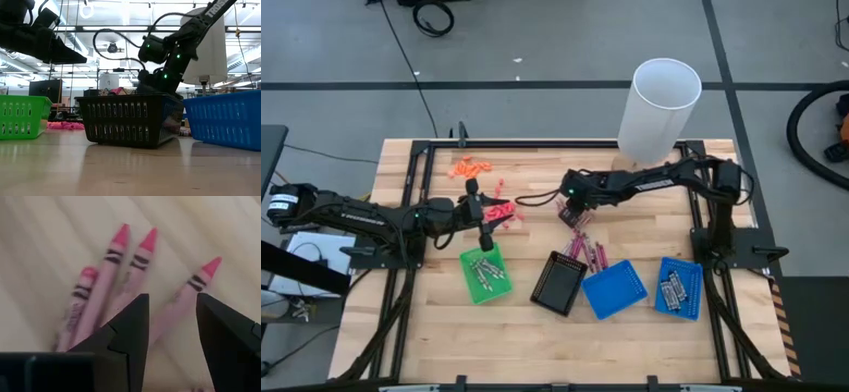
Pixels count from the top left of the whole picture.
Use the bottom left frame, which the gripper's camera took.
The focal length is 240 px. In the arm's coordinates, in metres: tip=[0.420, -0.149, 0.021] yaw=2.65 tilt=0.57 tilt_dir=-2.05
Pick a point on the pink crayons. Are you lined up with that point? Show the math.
Pink crayons: at (138, 270)
Where the gripper would land: (173, 303)
Offset right in the image ~ -0.020 m
Offset up in the image ~ 0.018 m
Image right, in the arm's axes = (cos(yaw), sin(yaw)) = (cos(2.65), sin(2.65)) = (-0.882, 0.472)
Image up, in the arm's axes = (-sin(yaw), cos(yaw)) = (-0.472, -0.882)
Move = offset right * image right + offset up * image up = -0.020 * (-0.882, 0.472) + 0.018 * (-0.472, -0.882) = (0.009, -0.025) m
Goal = tip + move = (0.420, -0.149) + (0.009, -0.025) = (0.429, -0.174) m
Length of the move = sqrt(0.009**2 + (-0.025)**2) = 0.027 m
Lined up (within 0.02 m)? 0.027 >= 0.02, so no
